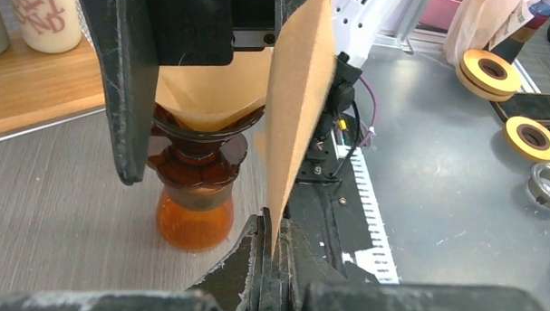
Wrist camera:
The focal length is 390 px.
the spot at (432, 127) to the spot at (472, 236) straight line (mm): 209
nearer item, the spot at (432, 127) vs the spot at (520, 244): spot at (520, 244)
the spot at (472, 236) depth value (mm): 539
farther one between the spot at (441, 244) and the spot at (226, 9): spot at (441, 244)
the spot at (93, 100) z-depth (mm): 536
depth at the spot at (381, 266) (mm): 478
